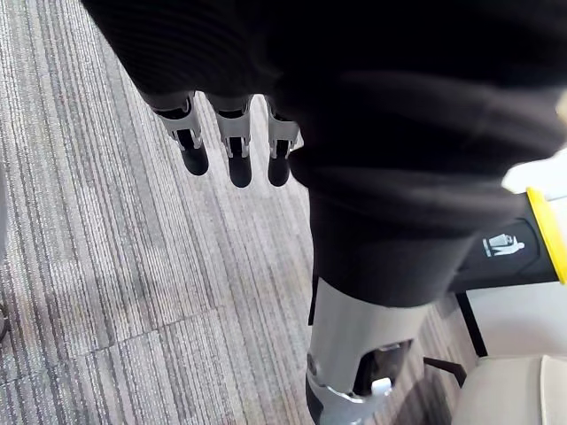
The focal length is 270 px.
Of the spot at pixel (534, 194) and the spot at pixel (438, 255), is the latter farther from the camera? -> Nope.
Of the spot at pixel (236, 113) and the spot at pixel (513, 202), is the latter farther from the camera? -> Nope.
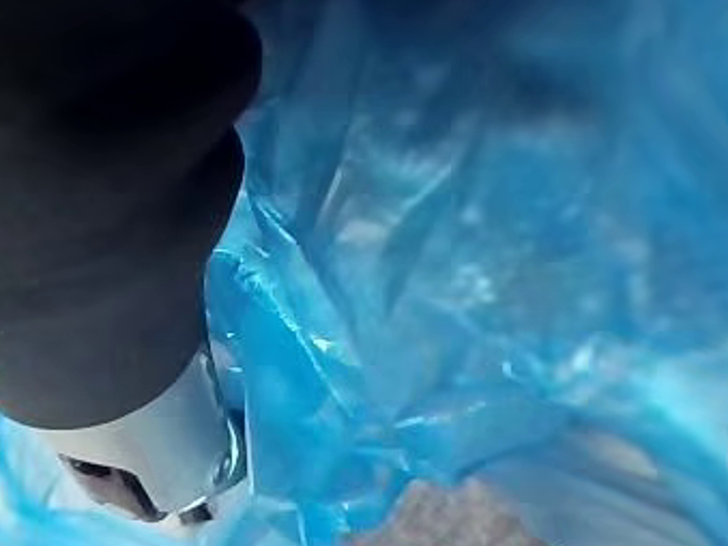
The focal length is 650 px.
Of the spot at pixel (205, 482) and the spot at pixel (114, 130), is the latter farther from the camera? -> Nope.
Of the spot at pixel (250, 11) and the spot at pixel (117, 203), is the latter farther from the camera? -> Nope.
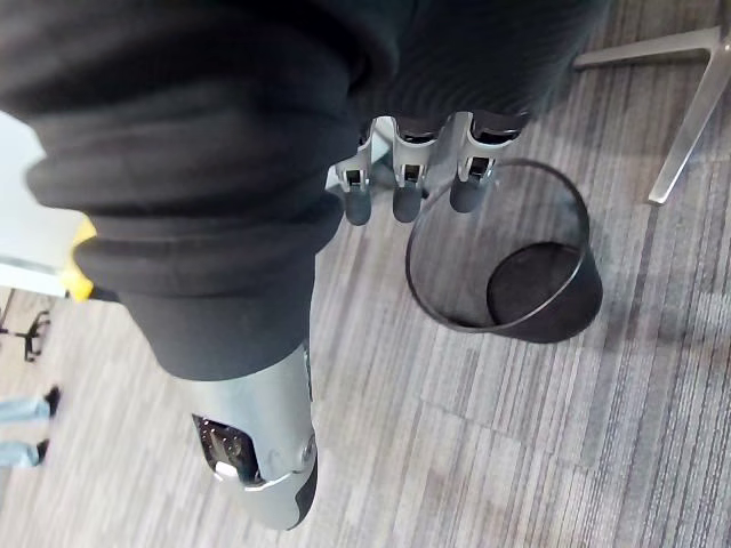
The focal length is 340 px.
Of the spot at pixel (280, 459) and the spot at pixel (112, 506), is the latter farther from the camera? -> Yep.
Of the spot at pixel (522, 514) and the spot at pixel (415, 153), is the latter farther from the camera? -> Nope.
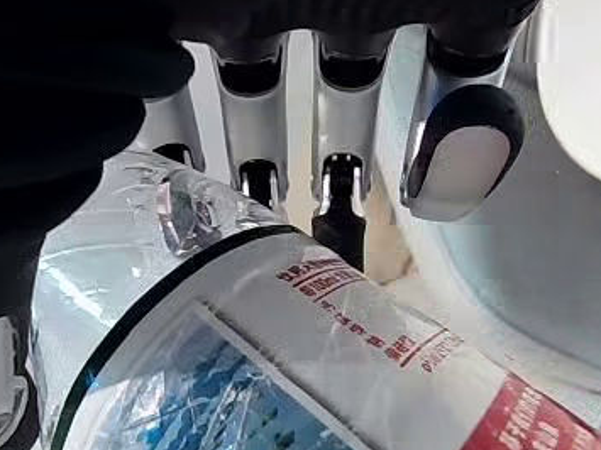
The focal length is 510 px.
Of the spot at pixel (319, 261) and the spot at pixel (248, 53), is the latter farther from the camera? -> Yep.
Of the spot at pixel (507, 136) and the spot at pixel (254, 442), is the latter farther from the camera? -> Nope.
